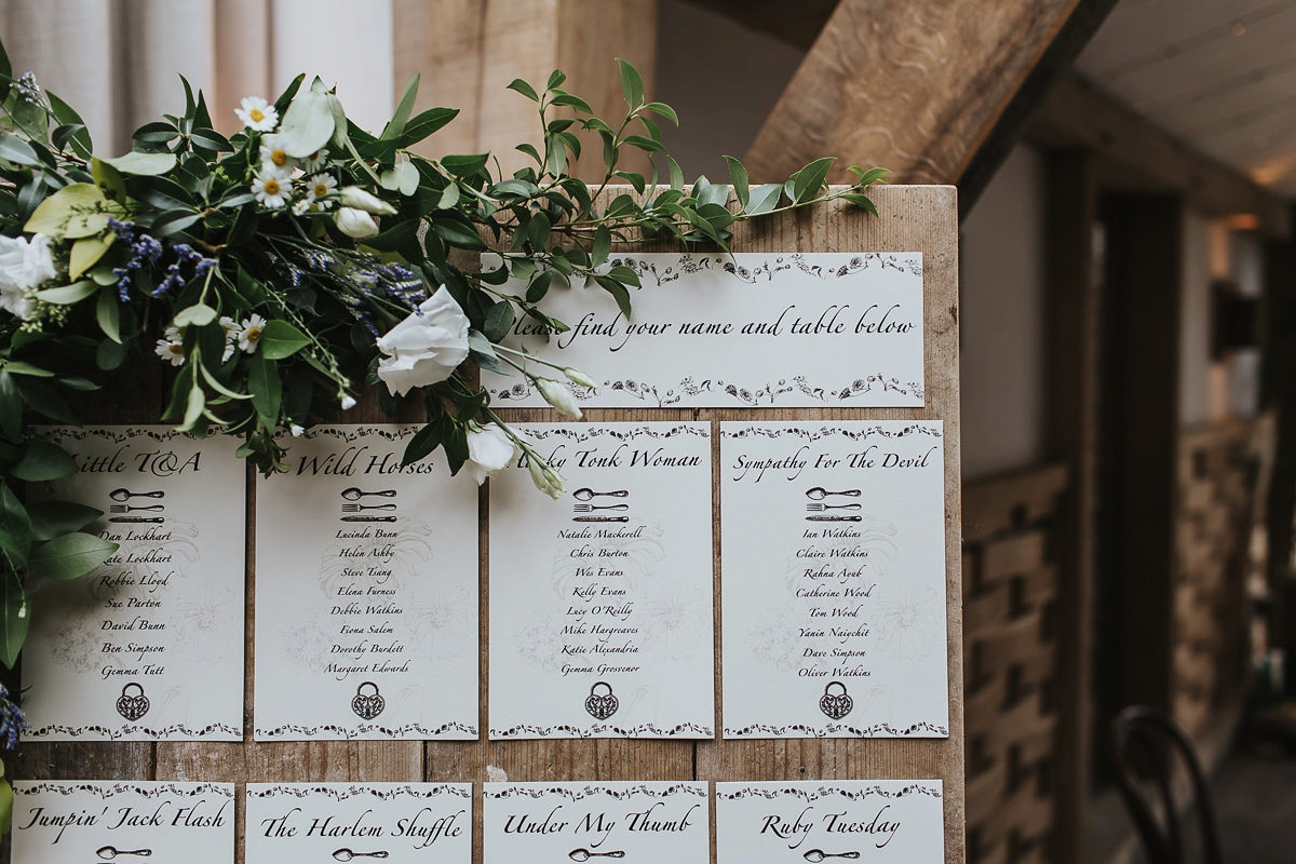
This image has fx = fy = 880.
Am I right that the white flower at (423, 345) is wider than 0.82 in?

yes

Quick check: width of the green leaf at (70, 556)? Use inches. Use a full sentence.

The physical width of the green leaf at (70, 556) comes out to 0.8 in.

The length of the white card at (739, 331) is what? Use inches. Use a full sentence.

In the real world, the longest dimension of the white card at (739, 331) is about 8.2 in.

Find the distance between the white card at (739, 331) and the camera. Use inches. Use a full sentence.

In this image, the depth of the white card at (739, 331) is roughly 17.4 in.

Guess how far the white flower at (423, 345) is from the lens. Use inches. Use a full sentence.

The range from the camera to the white flower at (423, 345) is 15.2 in.

